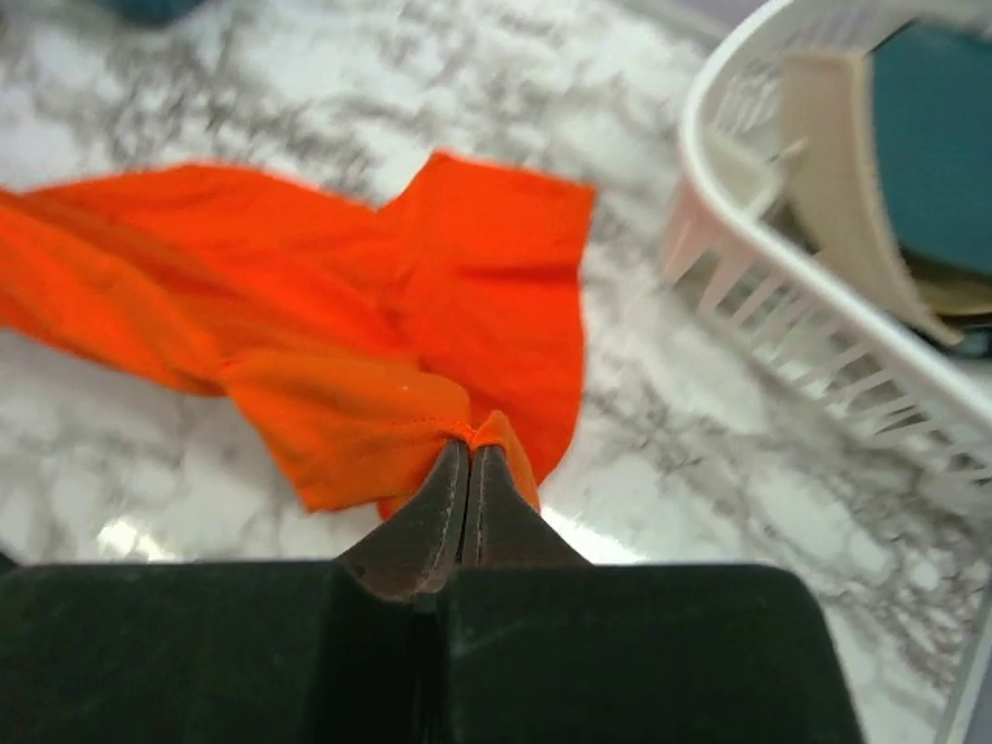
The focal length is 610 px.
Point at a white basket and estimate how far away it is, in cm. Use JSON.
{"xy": [839, 347], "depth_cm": 38.3}
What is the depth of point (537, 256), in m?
0.518
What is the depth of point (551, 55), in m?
0.593
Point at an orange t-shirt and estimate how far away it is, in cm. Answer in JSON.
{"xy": [374, 337], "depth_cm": 48.7}
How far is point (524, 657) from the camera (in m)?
0.031
